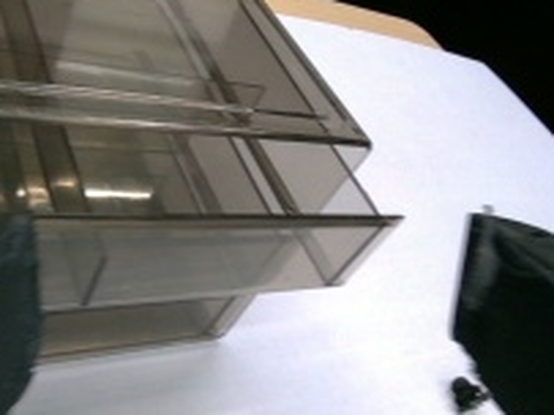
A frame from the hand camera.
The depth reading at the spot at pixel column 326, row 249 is 15cm.
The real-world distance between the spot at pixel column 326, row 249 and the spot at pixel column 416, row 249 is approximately 20cm.
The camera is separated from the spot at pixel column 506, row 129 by 54cm.
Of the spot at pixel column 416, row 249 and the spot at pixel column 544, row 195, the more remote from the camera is the spot at pixel column 544, row 195.
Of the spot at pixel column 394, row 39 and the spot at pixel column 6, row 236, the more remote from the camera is the spot at pixel column 394, row 39.
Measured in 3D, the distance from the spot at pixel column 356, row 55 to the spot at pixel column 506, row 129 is 16cm.
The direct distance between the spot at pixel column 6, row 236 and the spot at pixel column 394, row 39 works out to 52cm.
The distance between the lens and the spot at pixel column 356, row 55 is 49cm.
